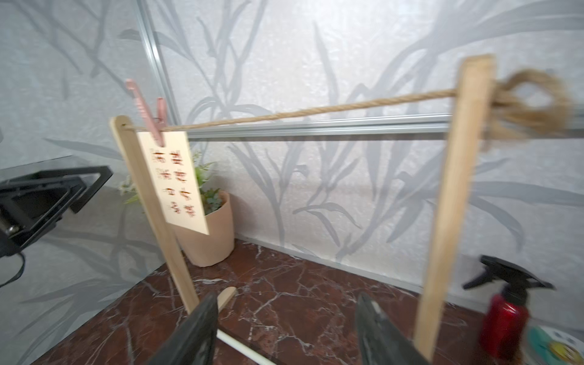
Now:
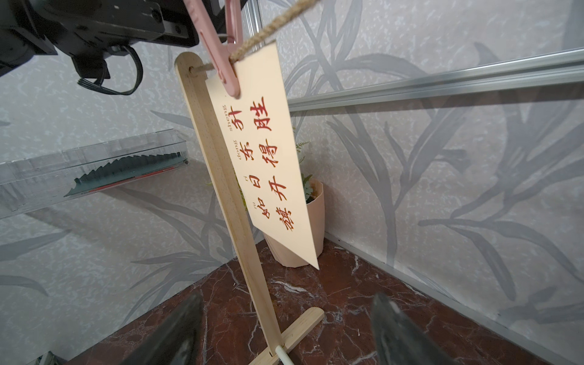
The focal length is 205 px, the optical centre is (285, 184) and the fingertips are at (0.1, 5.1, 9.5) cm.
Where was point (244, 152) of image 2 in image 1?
[163, 175]
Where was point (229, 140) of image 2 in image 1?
[152, 168]
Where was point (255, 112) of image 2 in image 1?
[173, 156]
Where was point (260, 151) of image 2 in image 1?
[175, 175]
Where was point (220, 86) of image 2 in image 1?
[151, 140]
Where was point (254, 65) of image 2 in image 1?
[174, 136]
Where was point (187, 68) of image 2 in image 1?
[121, 124]
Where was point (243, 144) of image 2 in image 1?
[163, 170]
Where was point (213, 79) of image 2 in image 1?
[142, 134]
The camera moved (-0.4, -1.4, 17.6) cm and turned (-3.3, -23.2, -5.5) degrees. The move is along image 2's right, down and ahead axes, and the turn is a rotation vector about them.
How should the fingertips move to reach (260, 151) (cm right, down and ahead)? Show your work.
In image 1: (175, 175)
Lens distortion: small, but non-square pixels can throw off triangulation
Depth by eye ≈ 18.2 cm
Right of the camera ≈ -2.2 cm
Down from the camera ≈ -2.7 cm
From the fingertips = (right, down, depth) - fingertips = (-2.2, -2.7, 18.2) - (0.1, 5.1, 9.5) = (-2.3, -7.8, 8.7) cm
If I closed now, would that point be between the fingertips? no
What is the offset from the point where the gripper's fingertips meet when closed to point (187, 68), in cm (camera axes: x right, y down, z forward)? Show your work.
In image 1: (121, 124)
Lens distortion: small
Without the rotation = (121, 124) rotated by (3.3, 23.2, 5.5) degrees = (232, 114)
Parallax in y = 114 - 68 = 46 px
Pixels from centre = 114 - 184 = -70 px
Depth = (focal length × move down - pixels from centre × move ahead) / parallax = (205 × (-1.4) - (-70) × 17.6) / 46 = (-287 - (-1232)) / 46 = 945 / 46 = 20.5 cm
Right of the camera ≈ -9.8 cm
Down from the camera ≈ -10.8 cm
From the fingertips = (right, down, depth) - fingertips = (-9.8, -10.8, 20.5) - (0.1, 5.1, 9.5) = (-9.9, -15.9, 11.0) cm
If I closed now, would that point be between the fingertips? no
